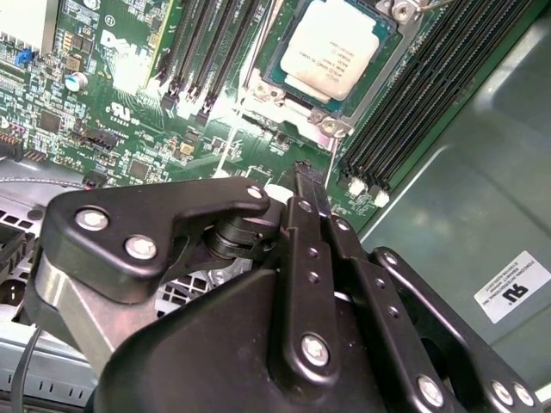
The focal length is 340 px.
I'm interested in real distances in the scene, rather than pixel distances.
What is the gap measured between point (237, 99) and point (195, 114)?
0.026 metres

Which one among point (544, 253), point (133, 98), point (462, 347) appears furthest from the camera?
point (133, 98)

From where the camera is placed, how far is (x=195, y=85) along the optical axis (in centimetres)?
19.3

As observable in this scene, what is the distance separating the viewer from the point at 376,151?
0.218 metres

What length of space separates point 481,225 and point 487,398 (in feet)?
0.348

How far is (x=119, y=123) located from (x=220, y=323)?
18.2cm

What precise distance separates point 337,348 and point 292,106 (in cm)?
15.7

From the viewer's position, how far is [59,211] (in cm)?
6.9

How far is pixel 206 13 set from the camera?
174 millimetres

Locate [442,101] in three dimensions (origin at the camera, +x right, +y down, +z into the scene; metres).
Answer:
(0.100, -0.061, 0.202)

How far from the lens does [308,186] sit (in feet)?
0.484

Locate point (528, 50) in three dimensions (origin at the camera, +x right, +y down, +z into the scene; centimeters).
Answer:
(13.9, -8.4, 18.5)

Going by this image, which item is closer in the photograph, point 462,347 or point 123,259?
point 123,259

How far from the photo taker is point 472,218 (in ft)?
0.567

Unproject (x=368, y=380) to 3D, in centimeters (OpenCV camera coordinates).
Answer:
(2.0, 3.8, 7.3)

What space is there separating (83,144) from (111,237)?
0.178m

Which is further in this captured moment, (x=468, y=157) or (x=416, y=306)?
(x=468, y=157)

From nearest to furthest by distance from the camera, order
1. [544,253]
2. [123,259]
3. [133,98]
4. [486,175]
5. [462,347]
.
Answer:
[123,259] → [462,347] → [544,253] → [486,175] → [133,98]

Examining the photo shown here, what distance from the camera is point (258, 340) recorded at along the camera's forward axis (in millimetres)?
68

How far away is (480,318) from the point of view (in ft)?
0.484

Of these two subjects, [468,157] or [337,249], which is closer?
[337,249]

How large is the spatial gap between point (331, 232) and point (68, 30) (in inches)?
6.97

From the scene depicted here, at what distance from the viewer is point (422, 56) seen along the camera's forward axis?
189 millimetres
